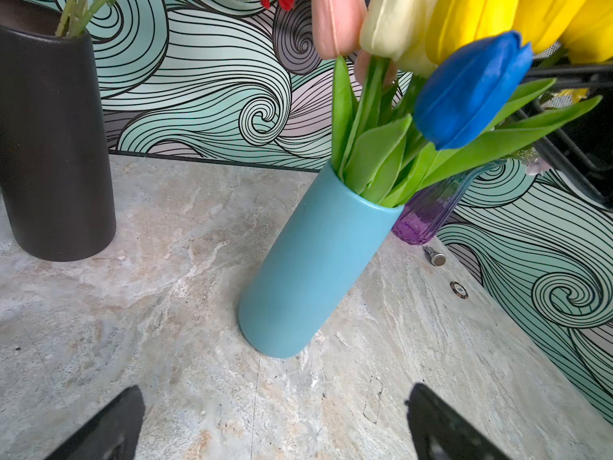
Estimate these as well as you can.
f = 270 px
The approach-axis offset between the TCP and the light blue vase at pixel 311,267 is 5.5in.
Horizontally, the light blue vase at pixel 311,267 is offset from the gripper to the right.
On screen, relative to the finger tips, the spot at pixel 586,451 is lower.
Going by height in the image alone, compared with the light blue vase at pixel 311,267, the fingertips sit lower.
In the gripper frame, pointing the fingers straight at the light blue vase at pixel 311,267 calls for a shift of 1.3in right and 1.5in down.
